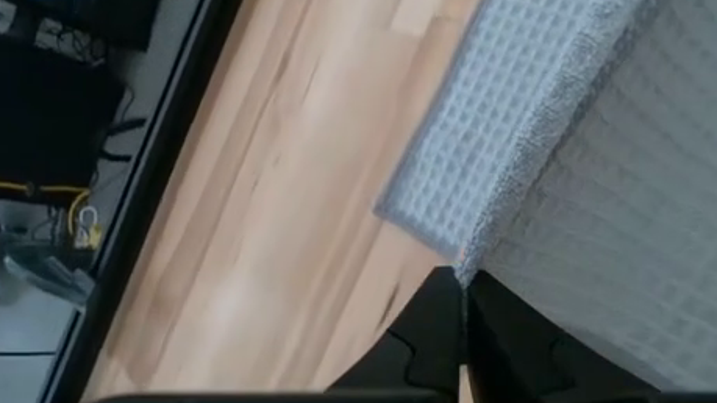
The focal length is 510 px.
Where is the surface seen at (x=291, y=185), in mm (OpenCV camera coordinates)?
(-36, -9, 283)

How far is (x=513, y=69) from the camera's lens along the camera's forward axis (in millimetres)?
209

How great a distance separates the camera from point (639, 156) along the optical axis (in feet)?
0.512

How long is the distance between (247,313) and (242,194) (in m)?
0.069

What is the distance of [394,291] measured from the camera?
0.230 meters

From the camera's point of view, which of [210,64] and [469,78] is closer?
[469,78]

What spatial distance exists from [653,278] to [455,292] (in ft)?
0.318

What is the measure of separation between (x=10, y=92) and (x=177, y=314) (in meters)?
1.512

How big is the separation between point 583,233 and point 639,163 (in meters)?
0.029

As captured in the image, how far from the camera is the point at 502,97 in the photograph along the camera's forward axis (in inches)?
8.29

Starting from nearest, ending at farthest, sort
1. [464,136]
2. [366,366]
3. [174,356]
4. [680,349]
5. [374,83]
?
[366,366], [680,349], [464,136], [374,83], [174,356]

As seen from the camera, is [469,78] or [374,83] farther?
[374,83]

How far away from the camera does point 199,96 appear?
347 mm

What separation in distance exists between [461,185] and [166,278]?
218mm

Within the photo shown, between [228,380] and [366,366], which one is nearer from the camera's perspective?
[366,366]

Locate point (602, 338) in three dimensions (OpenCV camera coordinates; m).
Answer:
(0.078, 0.044, 0.154)

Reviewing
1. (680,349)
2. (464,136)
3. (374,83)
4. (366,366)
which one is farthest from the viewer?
(374,83)

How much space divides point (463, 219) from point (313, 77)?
12.6cm

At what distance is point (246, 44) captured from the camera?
328 mm

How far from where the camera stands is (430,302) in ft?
0.283

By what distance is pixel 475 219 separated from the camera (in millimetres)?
208

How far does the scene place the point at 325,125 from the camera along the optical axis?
0.899 ft

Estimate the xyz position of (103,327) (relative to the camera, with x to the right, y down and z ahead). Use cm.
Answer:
(-17.8, 8.9, 37.6)
